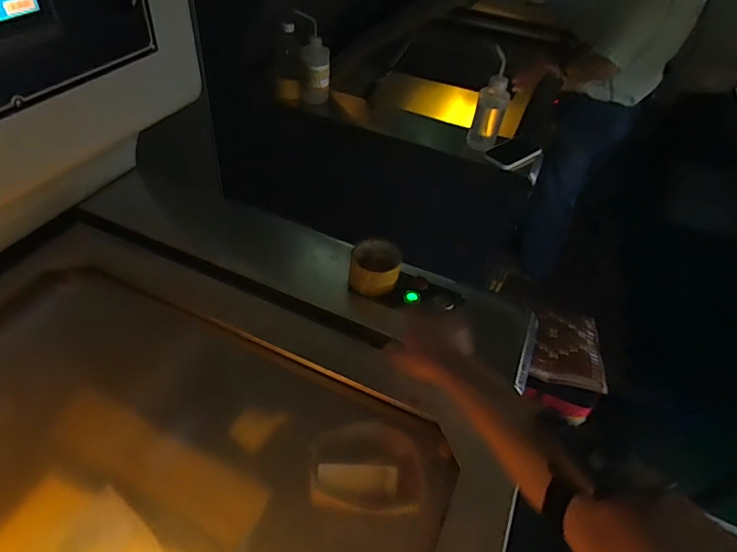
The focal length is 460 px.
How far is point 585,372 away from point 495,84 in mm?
878

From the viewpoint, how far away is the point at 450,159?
1266mm

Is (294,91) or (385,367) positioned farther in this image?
(294,91)

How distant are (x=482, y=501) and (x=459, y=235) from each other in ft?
3.036

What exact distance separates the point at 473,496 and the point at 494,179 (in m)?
0.840

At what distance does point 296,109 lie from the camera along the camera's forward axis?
1.296 m

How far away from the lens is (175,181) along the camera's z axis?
3.402 feet

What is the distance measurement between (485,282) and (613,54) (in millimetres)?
840

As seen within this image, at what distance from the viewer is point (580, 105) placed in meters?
1.584

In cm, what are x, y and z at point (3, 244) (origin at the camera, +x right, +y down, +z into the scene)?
(-58.9, -5.0, 71.3)

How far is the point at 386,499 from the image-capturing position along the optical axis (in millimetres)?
792

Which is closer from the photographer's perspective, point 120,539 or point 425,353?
point 425,353

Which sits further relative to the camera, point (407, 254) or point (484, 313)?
point (407, 254)

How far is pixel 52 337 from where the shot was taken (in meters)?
0.829

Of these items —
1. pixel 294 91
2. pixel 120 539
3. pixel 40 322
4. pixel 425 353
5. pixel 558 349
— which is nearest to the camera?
pixel 425 353

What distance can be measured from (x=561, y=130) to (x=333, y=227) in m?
0.935

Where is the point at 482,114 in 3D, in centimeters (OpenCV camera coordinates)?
(27.5, -39.1, 111.4)

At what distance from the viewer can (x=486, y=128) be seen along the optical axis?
112.3 cm

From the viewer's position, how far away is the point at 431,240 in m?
1.460

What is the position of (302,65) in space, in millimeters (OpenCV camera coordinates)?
(-175, -562, 1210)

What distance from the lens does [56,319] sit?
83.2cm

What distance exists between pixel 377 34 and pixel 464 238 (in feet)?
3.785

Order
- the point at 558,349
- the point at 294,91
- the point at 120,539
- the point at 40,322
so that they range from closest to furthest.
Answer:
the point at 120,539, the point at 40,322, the point at 294,91, the point at 558,349
